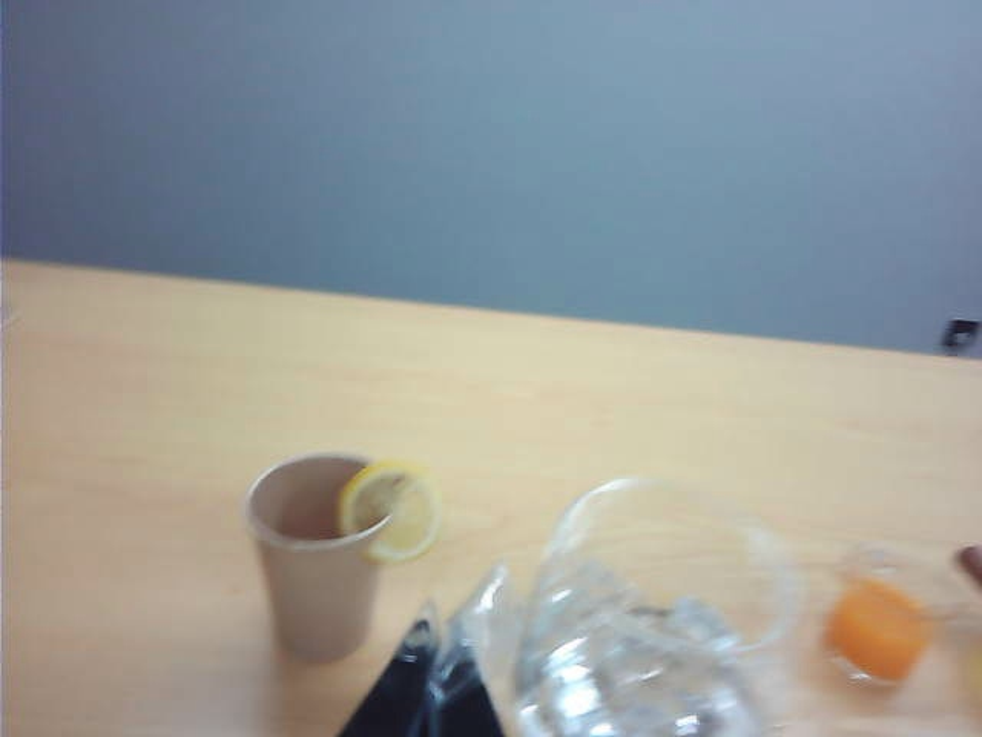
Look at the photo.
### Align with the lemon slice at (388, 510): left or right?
left

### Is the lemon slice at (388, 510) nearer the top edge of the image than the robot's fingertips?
yes

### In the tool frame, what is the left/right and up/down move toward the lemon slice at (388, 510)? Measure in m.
left by 0.050 metres; down by 0.148 metres

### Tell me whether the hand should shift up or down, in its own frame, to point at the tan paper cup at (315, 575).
down

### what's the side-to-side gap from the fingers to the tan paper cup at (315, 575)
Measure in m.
left by 0.082 metres

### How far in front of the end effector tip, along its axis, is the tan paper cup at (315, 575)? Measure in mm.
approx. 178 millimetres

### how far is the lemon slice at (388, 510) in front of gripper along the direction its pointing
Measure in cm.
approx. 20.3 centimetres

